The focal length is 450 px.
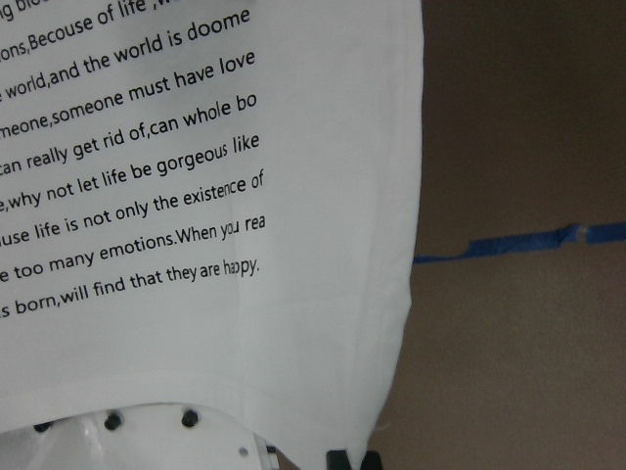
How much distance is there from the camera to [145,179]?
0.24 metres

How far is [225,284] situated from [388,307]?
9.6 cm

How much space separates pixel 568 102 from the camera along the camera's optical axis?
225mm

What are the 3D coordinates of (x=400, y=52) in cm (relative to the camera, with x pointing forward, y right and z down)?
(20.0, 3.8, -8.0)

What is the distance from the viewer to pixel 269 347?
22.8 centimetres

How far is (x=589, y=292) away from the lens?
0.24 m

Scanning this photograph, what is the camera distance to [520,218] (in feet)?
0.79

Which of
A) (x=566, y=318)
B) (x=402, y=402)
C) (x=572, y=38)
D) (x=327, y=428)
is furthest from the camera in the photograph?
(x=402, y=402)

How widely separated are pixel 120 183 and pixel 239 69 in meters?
0.09

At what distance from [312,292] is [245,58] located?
0.387ft

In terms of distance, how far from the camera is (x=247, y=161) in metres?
0.23

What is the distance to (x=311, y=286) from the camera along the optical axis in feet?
0.70

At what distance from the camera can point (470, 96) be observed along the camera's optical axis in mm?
234

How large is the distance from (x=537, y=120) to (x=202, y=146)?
171mm

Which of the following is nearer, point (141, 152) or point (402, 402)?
point (141, 152)

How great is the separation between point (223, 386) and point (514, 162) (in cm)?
19.9

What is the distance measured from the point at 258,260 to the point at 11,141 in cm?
15.6

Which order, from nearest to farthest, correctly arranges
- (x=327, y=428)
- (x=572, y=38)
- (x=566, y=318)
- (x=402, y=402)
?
(x=327, y=428), (x=572, y=38), (x=566, y=318), (x=402, y=402)

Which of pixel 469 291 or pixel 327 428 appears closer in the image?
pixel 327 428

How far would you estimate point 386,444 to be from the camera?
0.940 ft

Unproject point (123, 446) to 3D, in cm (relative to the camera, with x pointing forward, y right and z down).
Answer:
(28.8, -12.2, 13.6)

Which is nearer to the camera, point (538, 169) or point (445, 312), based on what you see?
point (538, 169)

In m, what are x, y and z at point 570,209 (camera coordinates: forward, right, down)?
(0.236, 0.134, -0.013)
